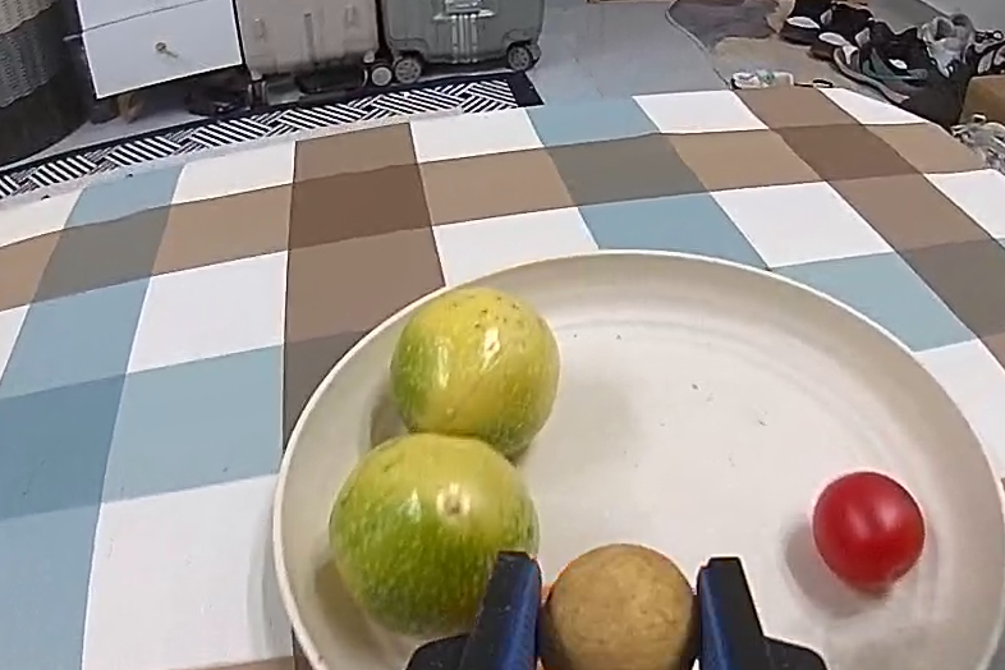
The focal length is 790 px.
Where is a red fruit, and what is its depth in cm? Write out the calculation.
Position in the image: (870, 521)
Opposite edges: (826, 564), (908, 493)
Apparent size = √((908 - 826)² + (564 - 493)²) = 108 px
Actual size ≈ 2.8 cm
Depth = focal length · actual size / apparent size = 790 · 2.8 / 108 = 20.5 cm
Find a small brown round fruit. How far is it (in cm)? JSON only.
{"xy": [622, 607], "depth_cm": 10.9}
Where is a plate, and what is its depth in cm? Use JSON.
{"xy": [720, 394], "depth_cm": 25.8}
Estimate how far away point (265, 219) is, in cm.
33.5
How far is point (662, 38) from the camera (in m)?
1.758
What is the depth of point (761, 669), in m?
0.092
